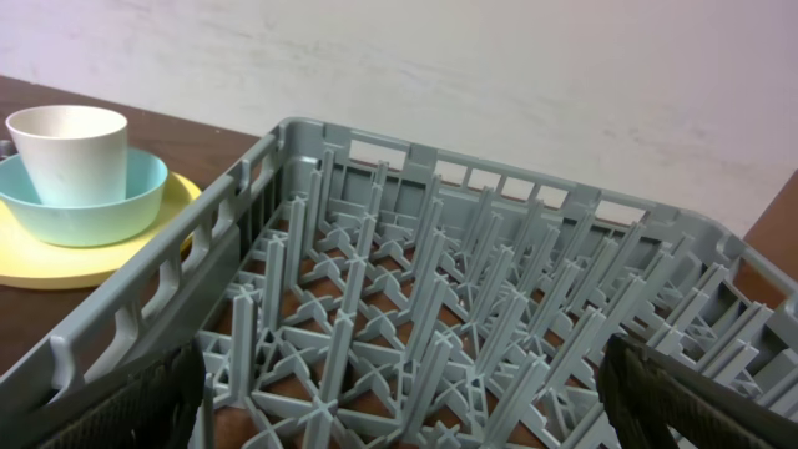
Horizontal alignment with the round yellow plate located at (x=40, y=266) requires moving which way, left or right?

Left

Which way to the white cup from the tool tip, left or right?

Left

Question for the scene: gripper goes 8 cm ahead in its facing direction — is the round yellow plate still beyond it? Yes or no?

Yes

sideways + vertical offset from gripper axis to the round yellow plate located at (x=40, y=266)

Left by 26.6 cm and down by 8.2 cm

